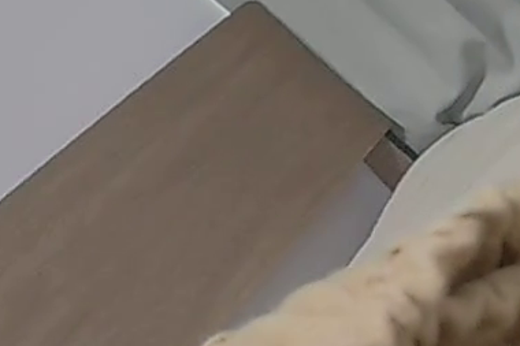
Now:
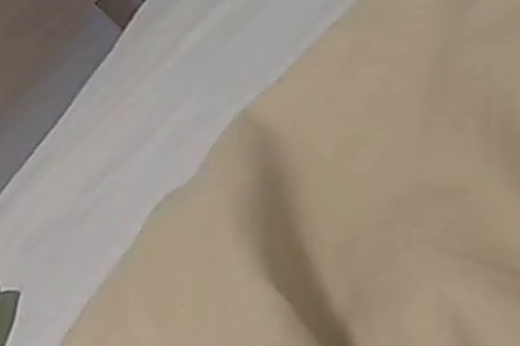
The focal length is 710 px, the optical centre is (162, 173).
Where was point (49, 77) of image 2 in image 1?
[318, 236]
